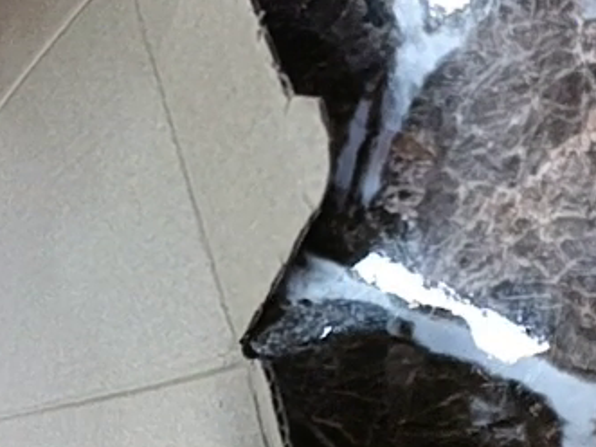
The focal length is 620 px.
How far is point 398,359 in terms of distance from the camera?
0.310 ft

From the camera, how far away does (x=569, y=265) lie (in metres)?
0.077

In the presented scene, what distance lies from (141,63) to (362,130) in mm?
54

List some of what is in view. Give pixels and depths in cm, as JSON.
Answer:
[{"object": "box", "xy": [80, 238], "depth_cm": 14.3}]

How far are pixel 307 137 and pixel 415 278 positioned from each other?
0.028 metres

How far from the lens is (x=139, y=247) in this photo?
128mm

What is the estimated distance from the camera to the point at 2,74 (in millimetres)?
166

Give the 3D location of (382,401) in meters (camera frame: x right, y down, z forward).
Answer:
(0.014, 0.029, 0.097)

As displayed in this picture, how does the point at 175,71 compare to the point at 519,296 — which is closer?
the point at 519,296

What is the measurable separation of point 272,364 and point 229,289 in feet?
0.052

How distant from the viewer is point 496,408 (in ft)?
0.277

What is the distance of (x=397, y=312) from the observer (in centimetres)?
9.5

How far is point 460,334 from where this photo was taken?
0.288ft

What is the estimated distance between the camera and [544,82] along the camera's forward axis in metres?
0.077

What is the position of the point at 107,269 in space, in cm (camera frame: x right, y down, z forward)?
(-4.3, 1.1, 13.6)

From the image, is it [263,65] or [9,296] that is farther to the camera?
[9,296]

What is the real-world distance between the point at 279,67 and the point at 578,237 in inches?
2.18

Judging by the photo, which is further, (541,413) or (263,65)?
(263,65)
